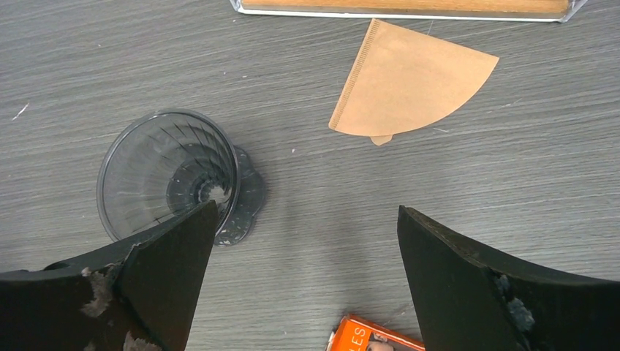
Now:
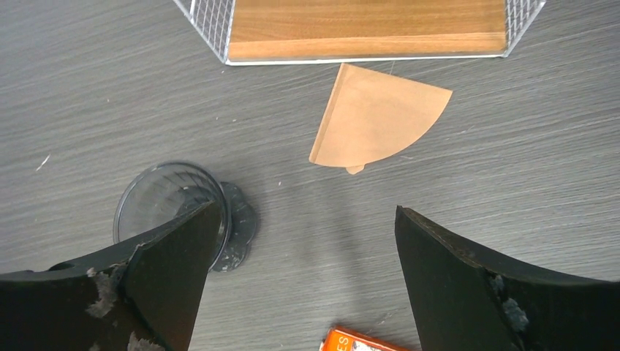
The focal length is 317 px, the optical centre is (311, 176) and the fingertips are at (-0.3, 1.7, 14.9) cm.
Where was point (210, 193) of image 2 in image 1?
[216, 153]
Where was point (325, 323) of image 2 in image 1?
[337, 311]
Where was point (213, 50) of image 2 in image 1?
out of view
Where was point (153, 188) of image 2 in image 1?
[148, 142]
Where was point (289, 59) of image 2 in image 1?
[312, 10]
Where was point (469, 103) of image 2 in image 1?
[517, 73]
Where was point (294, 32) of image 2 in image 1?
out of view
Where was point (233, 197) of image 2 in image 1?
[239, 162]
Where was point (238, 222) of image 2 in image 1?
[244, 192]
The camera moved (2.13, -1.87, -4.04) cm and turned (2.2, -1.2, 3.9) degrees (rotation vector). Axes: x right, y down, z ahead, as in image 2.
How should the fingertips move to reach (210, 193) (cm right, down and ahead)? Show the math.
Match in image 1: (216, 153)
Lens distortion: small
With the camera's turn undone = (216, 153) rotated by (-2.2, 1.2, -3.9) degrees = (222, 172)
Parallax in y = 172 - 193 = -21 px
Pixels from centre = 172 - 176 = -4 px
Depth = (focal length · move down - pixels from centre · move ahead) / parallax = (317 · (-1.87) - (-4) · (-4.04)) / (-21) = (-592.79 - 16.16) / (-21) = -608.95 / (-21) = 29.0 cm
Right of the camera = (x - centre x) · depth / focal length = (210 - 311) · 29.0 / 317 = -9.2 cm
Down from the camera = (y - centre y) · depth / focal length = (193 - 176) · 29.0 / 317 = 1.6 cm
From the fingertips = (right, down, depth) - fingertips = (-9.2, 1.6, 29.0) - (-0.3, 1.7, 14.9) = (-8.9, -0.1, 14.1) cm
Would the fingertips close on that exact spot? no
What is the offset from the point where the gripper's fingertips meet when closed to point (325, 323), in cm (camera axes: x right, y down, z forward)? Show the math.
Match in image 1: (337, 311)
Lens distortion: small
With the camera's turn undone = (337, 311) rotated by (-2.2, 1.2, -3.9) degrees = (354, 324)
Parallax in x = 354 - 325 = 29 px
Pixels from centre = 354 - 311 = 43 px
Depth = (focal length · move right - pixels from centre · move ahead) / parallax = (317 · 2.13 - 43 · (-4.04)) / 29 = (675.21 - (-173.72)) / 29 = 848.93 / 29 = 29.3 cm
Right of the camera = (x - centre x) · depth / focal length = (325 - 311) · 29.3 / 317 = 1.3 cm
Down from the camera = (y - centre y) · depth / focal length = (323 - 176) · 29.3 / 317 = 13.6 cm
From the fingertips = (right, down, depth) - fingertips = (1.3, 13.6, 29.3) - (-0.3, 1.7, 14.9) = (1.6, 11.9, 14.4) cm
Would the fingertips close on that exact spot? no
